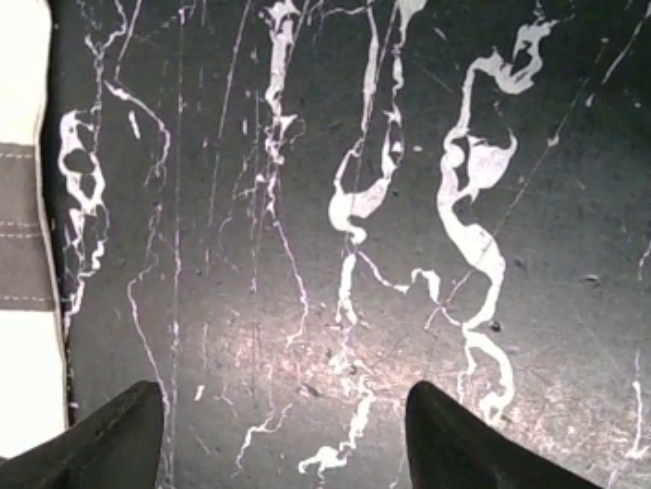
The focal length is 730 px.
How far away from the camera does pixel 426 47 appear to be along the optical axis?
0.24 metres

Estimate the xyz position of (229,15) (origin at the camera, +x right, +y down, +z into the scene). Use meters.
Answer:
(-0.035, -0.082, 0.266)

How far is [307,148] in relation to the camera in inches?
10.35

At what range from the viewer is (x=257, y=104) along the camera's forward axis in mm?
268

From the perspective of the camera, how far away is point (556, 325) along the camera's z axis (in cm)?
23.6

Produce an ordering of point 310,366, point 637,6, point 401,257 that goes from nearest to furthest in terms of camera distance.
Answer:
point 637,6 < point 401,257 < point 310,366

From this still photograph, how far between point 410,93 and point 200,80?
83mm

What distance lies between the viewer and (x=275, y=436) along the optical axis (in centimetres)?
29.2

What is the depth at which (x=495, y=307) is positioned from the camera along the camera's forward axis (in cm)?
24.3

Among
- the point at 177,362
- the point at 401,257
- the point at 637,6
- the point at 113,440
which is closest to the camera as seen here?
the point at 113,440

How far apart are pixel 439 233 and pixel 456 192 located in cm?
1.5

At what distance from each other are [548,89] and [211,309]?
0.15m

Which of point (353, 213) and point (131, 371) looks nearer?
point (353, 213)

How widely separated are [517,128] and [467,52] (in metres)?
0.03

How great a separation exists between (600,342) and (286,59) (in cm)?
14.2

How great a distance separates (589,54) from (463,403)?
0.12 metres

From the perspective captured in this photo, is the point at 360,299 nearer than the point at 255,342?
Yes

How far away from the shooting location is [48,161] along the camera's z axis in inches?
12.51

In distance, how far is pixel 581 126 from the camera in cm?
22.2

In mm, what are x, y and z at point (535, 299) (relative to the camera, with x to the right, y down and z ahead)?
(68, 18, 237)

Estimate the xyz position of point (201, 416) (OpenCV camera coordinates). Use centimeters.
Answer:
(-5.4, 7.4, 30.7)

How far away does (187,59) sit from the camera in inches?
10.93

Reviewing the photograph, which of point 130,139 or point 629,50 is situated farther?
point 130,139
